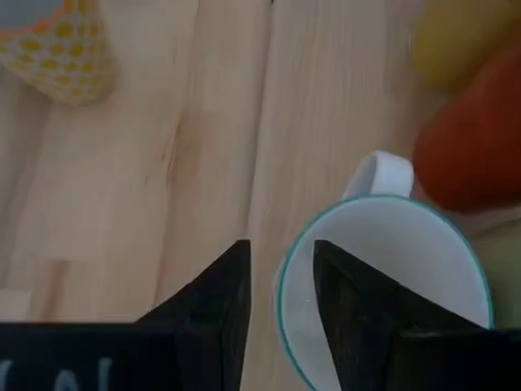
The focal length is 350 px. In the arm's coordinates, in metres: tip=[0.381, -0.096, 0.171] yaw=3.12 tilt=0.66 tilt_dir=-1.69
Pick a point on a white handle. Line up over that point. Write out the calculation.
White handle: at (382, 177)
Where the gripper would land: (257, 288)
Gap right in the image ≈ 0.050 m
Gap up in the image ≈ 0.043 m
Image right, in the arm's axes = (cos(yaw), sin(yaw)) = (cos(3.12), sin(3.12)) = (-1.000, 0.022)
Image up, in the arm's axes = (-sin(yaw), cos(yaw)) = (-0.022, -1.000)
Move = gap right * image right + gap up * image up = 0.050 * (-1.000, 0.022) + 0.043 * (-0.022, -1.000) = (-0.051, -0.042) m
Target = tip + move = (0.381, -0.096) + (-0.051, -0.042) = (0.330, -0.138) m
Length of the move = sqrt((-0.051)^2 + (-0.042)^2) = 0.066 m
Lined up already (within 0.02 m)? 0.066 >= 0.02, so no
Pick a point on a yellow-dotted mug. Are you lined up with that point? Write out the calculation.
Yellow-dotted mug: at (42, 36)
Where the gripper would land: (257, 288)
Gap right in the image ≈ -0.132 m
Gap up in the image ≈ 0.140 m
Image right, in the arm's axes = (cos(yaw), sin(yaw)) = (cos(3.12), sin(3.12)) = (-1.000, 0.022)
Image up, in the arm's axes = (-sin(yaw), cos(yaw)) = (-0.022, -1.000)
Move = gap right * image right + gap up * image up = -0.132 * (-1.000, 0.022) + 0.140 * (-0.022, -1.000) = (0.129, -0.143) m
Target = tip + move = (0.381, -0.096) + (0.129, -0.143) = (0.510, -0.239) m
Length of the move = sqrt(0.129^2 + (-0.143)^2) = 0.193 m
Lined up (within 0.02 m)? 0.193 >= 0.02, so no
